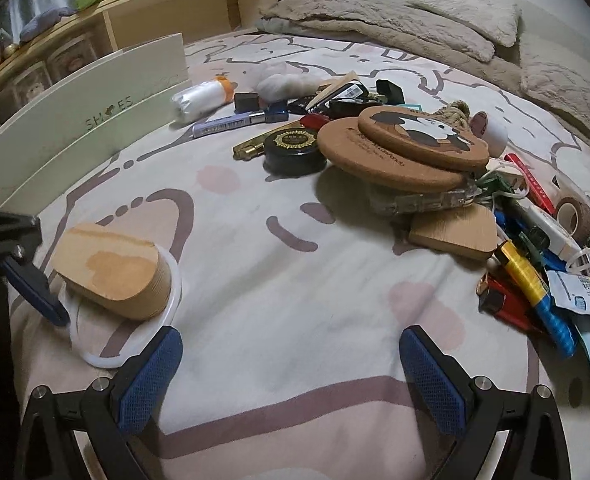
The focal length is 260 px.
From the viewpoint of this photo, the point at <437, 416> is 6.4 centimetres away.
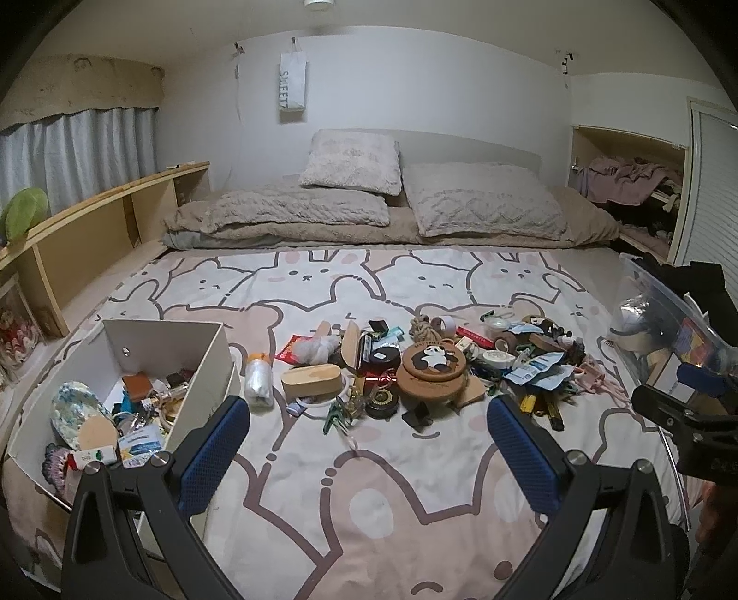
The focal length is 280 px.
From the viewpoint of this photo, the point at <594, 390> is 36.0 centimetres away.
